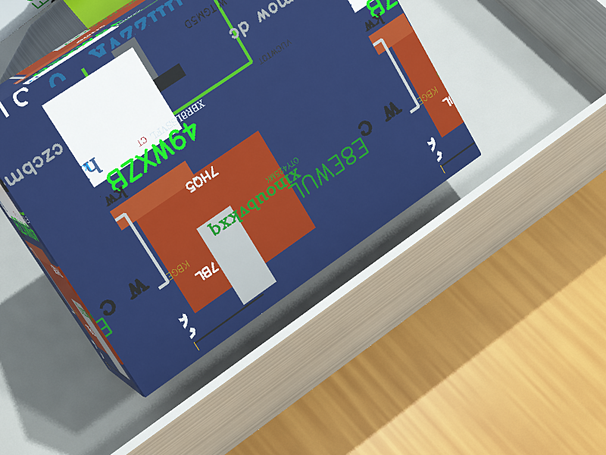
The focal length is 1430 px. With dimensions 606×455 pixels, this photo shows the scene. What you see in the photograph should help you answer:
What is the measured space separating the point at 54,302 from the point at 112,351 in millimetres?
103

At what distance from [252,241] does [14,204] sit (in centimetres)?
11.6

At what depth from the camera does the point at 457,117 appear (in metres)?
0.73

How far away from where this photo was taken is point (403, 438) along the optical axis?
719mm

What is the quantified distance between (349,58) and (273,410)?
18.0 centimetres

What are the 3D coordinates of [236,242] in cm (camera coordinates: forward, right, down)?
(69.0, -3.2, 0.7)

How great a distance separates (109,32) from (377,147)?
146 millimetres

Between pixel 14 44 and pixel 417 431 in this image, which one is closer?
pixel 417 431

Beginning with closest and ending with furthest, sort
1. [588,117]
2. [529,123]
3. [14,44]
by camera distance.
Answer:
[588,117] → [529,123] → [14,44]

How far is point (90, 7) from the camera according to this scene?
76.8 centimetres

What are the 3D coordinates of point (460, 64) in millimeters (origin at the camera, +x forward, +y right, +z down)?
(826, 91, -94)

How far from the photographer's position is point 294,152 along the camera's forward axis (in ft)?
2.29

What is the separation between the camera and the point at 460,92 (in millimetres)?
816

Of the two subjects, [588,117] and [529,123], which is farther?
[529,123]

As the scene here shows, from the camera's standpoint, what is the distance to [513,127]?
802mm

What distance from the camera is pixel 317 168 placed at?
702 mm

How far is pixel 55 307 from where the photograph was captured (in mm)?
766

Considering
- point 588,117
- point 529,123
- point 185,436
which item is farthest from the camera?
point 529,123

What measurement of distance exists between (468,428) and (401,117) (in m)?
0.16

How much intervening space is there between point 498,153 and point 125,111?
0.23 meters

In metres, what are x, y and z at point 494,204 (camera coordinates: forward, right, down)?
(0.718, 0.096, -0.012)

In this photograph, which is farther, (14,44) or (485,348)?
(14,44)

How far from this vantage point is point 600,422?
2.348 feet
